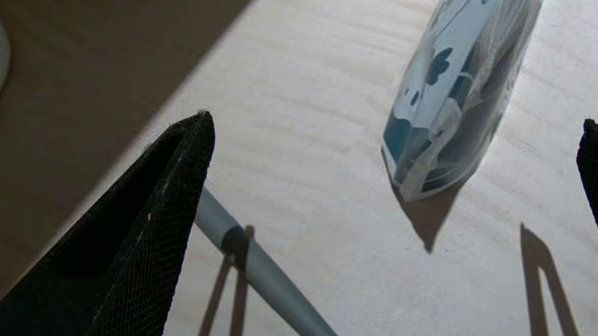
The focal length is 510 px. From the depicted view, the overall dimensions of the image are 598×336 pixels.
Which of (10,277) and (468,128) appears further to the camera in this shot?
(10,277)

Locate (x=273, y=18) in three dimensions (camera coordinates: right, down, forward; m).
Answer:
(-0.011, -0.067, 0.227)

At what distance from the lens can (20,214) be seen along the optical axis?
0.679 feet

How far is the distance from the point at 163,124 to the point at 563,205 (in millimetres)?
155

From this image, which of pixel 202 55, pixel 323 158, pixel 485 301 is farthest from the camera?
pixel 202 55

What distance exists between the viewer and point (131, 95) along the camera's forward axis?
220 mm

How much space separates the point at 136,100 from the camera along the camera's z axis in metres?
0.22

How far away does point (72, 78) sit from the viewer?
0.753ft

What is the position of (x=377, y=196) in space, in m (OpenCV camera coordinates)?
(0.028, 0.010, 0.183)

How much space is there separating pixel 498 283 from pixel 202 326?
99 mm

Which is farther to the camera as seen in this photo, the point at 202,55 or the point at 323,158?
the point at 202,55

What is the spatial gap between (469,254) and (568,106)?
75 mm

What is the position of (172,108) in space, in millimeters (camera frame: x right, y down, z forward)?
(-51, -24, 212)

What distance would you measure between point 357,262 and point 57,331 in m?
0.12

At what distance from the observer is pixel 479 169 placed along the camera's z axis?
0.598ft

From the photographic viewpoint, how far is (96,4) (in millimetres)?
246

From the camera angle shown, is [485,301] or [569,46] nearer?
[485,301]

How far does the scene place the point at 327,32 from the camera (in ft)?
0.72

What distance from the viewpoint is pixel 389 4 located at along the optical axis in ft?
0.73

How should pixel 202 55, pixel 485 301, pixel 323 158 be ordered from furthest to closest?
pixel 202 55 → pixel 323 158 → pixel 485 301

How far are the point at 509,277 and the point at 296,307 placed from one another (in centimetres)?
7.2

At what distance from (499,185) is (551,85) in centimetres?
5.2

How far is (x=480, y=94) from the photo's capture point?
125mm
